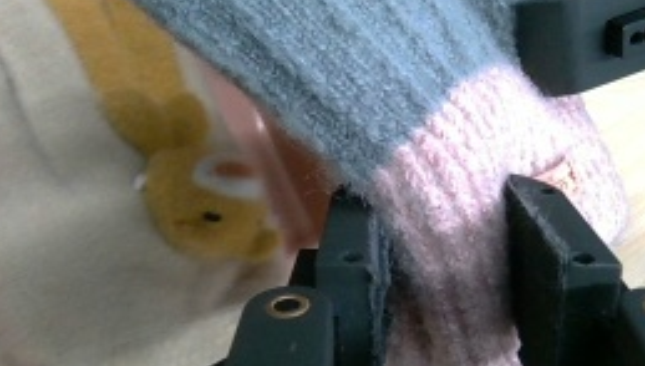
extra depth of the point at (205, 195) over the grey glove at (367, 26): 73 millimeters
the point at (205, 195) to the grey glove at (367, 26) straight line: 91 millimeters
larger camera distance the pink ribbed cuff at (466, 250) or the cream glove at (3, 197): the cream glove
the point at (217, 250) depth (from camera): 177 millimeters
the point at (424, 339) depth estimate: 94 millimeters
viewer distance to the point at (379, 275): 83 millimeters
the point at (1, 185) depth value: 182 millimeters
